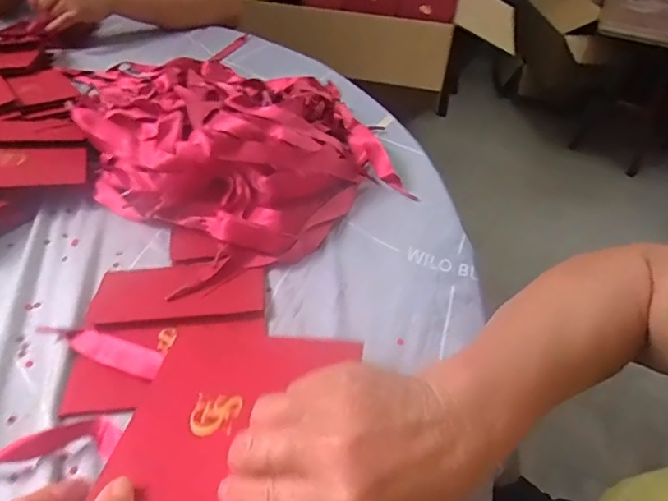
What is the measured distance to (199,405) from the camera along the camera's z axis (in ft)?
0.984

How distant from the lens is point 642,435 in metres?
1.015

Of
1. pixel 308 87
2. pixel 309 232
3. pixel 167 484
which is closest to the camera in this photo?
pixel 167 484

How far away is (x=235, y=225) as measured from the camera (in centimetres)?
42.3

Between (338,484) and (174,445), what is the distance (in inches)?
4.99

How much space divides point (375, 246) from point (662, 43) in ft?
7.765

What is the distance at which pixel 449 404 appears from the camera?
23.3 centimetres

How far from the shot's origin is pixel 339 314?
15.64 inches

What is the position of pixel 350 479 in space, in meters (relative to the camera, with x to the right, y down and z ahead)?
(0.007, 0.096, 0.196)

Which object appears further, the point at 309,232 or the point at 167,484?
the point at 309,232

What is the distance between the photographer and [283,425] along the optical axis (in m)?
0.220

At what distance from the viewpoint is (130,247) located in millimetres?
451

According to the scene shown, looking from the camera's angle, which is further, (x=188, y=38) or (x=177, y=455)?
(x=188, y=38)

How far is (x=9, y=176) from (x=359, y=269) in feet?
1.173

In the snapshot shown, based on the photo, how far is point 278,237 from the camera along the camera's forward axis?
1.403 feet

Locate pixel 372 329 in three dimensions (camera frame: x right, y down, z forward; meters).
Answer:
(0.032, 0.065, 0.386)

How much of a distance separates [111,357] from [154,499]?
0.129 meters

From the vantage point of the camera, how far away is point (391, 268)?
0.436 meters

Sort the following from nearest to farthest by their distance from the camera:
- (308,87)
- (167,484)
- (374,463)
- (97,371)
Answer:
(374,463) → (167,484) → (97,371) → (308,87)

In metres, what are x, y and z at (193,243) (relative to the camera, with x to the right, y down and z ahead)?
(-0.130, -0.006, 0.436)

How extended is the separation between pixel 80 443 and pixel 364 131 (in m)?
0.404

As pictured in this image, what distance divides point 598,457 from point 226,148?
1081 mm
